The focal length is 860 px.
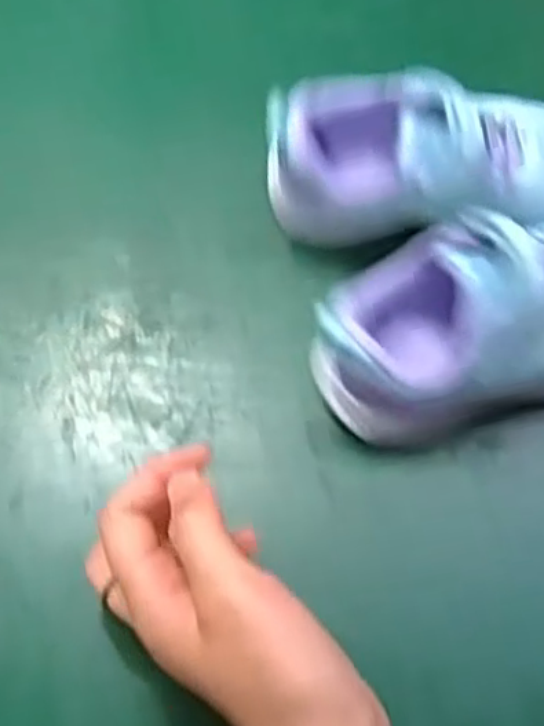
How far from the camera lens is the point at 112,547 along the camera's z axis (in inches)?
12.64

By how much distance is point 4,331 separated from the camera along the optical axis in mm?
432

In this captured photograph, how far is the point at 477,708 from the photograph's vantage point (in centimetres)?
36.7

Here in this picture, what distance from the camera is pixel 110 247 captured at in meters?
0.456

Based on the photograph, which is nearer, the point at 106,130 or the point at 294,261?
the point at 294,261

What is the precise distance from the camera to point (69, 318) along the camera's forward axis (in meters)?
0.433

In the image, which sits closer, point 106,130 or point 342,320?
point 342,320

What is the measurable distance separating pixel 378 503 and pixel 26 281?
0.212 metres

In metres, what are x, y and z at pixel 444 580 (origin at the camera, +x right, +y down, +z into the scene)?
(0.072, 0.090, 0.380)

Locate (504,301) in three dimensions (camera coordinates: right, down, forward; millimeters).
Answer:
(94, -26, 353)

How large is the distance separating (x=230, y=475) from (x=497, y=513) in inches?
4.67

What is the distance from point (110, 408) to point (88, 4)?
0.280 metres

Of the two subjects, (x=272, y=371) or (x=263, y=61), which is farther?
(x=263, y=61)

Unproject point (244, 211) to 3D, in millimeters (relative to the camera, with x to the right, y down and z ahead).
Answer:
(-15, -83, 463)

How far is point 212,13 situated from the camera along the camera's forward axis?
20.46 inches

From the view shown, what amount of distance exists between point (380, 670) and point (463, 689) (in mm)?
33

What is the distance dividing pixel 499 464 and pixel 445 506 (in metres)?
0.032

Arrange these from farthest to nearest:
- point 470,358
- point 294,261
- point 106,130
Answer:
point 106,130, point 294,261, point 470,358

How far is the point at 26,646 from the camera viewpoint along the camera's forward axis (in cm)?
37.1

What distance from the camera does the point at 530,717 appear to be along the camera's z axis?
0.366 m

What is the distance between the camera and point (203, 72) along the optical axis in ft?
1.652

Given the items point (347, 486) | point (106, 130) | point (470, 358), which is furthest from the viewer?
point (106, 130)

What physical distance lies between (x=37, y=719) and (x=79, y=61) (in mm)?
362
